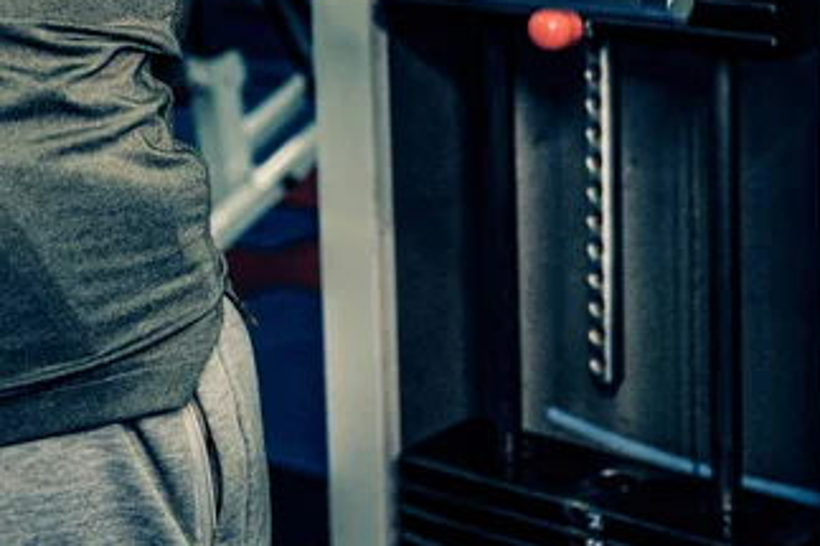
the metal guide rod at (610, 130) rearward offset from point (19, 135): 70 cm
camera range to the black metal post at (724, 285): 215 cm
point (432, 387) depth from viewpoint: 241 cm
